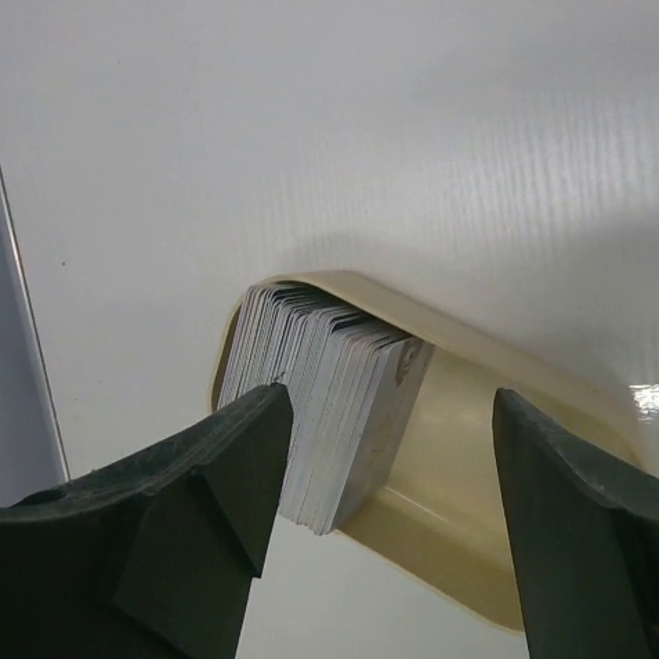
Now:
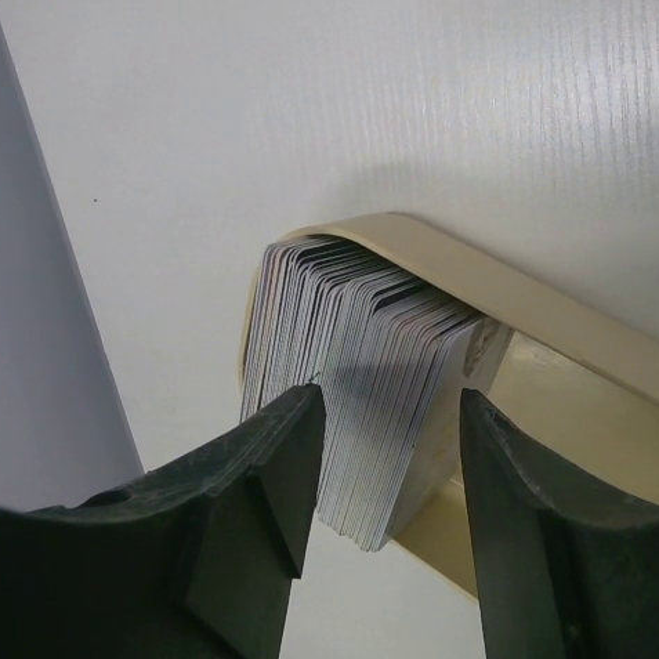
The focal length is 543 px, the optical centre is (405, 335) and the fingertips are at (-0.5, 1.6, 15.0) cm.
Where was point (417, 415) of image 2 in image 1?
[362, 415]
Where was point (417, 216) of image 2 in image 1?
[356, 272]
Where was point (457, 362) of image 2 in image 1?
[392, 371]
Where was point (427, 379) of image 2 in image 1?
[370, 383]
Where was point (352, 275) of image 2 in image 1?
[314, 308]
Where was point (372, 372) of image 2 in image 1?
[328, 378]
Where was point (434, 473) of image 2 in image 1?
[374, 467]
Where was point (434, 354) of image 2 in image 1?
[375, 362]
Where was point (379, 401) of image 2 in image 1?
[333, 402]
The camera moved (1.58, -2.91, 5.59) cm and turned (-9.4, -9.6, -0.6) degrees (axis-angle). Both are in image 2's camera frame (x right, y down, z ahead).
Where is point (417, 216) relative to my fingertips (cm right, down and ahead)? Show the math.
Match in image 1: (356, 272)
Lens distortion: small
With the camera's turn undone = (356, 272) rotated by (9.4, 9.6, 0.6) degrees = (448, 179)
Shift in y = 179 - 216 = -37 px
Pixels from centre = 179 - 335 = -156 px
Depth = (focal length * move down - pixels from centre * move ahead) / shift = (543 * (-2.91) - (-156) * 5.59) / (-37) = (-1580.13 - (-872.04)) / (-37) = -708.09 / (-37) = 19.1 cm
Right of the camera = (x - centre x) * depth / focal length = (417 - 405) * 19.1 / 543 = 0.4 cm
Down from the camera = (y - centre y) * depth / focal length = (216 - 335) * 19.1 / 543 = -4.2 cm
Offset = (right, down, depth) - fingertips = (0.4, -4.2, 19.1) - (-0.5, 1.6, 15.0) = (0.9, -5.8, 4.1) cm
Would closing now pinch that exact spot? no
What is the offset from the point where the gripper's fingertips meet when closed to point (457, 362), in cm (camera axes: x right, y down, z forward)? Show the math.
Match in image 1: (392, 371)
Lens distortion: small
With the camera's turn undone = (392, 371) rotated by (9.4, 9.6, 0.6) degrees = (484, 282)
Shift in y = 282 - 362 = -80 px
Pixels from centre = 282 - 335 = -53 px
Depth = (focal length * move down - pixels from centre * move ahead) / shift = (543 * (-2.91) - (-53) * 5.59) / (-80) = (-1580.13 - (-296.27)) / (-80) = -1283.86 / (-80) = 16.0 cm
Right of the camera = (x - centre x) * depth / focal length = (457 - 405) * 16.0 / 543 = 1.5 cm
Down from the camera = (y - centre y) * depth / focal length = (362 - 335) * 16.0 / 543 = 0.8 cm
Offset = (right, down, depth) - fingertips = (1.5, 0.8, 16.0) - (-0.5, 1.6, 15.0) = (2.0, -0.8, 1.0) cm
Would closing now pinch that exact spot? maybe
